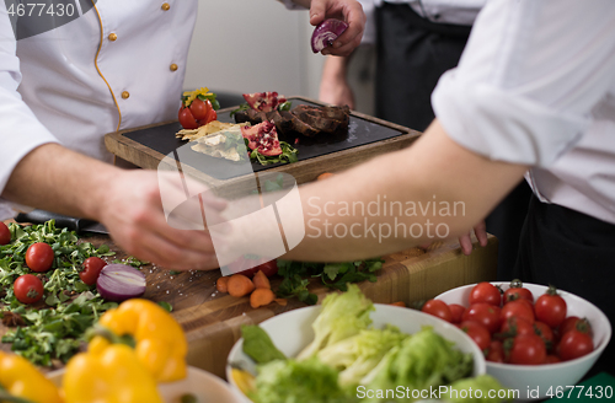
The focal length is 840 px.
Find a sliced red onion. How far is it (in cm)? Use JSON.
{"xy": [121, 283], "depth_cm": 86.4}
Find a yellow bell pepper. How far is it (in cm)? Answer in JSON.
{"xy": [148, 337], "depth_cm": 67.1}
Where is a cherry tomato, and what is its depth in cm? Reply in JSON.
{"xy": [550, 309], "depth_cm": 78.8}
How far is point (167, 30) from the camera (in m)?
1.216
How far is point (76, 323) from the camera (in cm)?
80.4
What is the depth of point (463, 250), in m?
0.927
